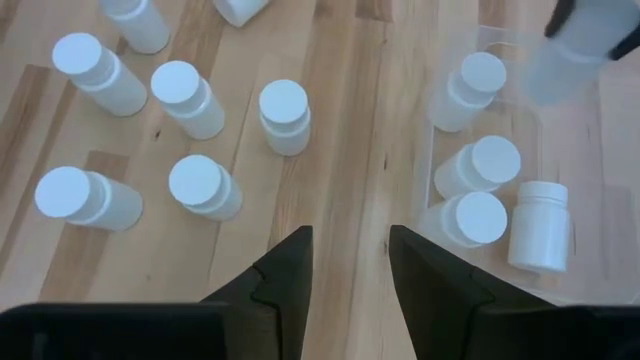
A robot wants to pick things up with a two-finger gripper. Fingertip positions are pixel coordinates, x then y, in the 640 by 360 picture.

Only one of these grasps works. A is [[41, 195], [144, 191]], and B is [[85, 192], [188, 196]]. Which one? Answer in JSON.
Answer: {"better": "A", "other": "finger_hits_object"}

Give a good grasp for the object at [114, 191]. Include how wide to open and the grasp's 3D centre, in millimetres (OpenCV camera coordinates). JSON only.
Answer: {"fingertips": [[76, 239], [109, 164]], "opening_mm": 60, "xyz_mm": [-173, 14, 245]}

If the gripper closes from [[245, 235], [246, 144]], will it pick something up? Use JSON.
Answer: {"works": false, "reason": "slips"}

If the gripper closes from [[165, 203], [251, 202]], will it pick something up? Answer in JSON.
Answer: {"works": true}

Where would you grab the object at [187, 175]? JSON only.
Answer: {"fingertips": [[183, 223], [233, 160]]}

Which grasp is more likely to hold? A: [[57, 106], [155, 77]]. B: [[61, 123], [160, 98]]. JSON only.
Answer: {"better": "A", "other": "slips"}

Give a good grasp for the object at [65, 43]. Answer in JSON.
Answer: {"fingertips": [[74, 102], [131, 53]]}

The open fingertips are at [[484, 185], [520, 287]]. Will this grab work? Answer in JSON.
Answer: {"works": false, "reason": "slips"}

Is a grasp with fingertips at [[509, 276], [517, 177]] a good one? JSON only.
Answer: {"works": true}

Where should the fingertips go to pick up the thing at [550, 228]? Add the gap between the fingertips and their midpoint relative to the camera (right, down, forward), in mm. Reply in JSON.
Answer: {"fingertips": [[523, 179], [530, 279]], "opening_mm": 87, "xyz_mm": [180, 40, 282]}

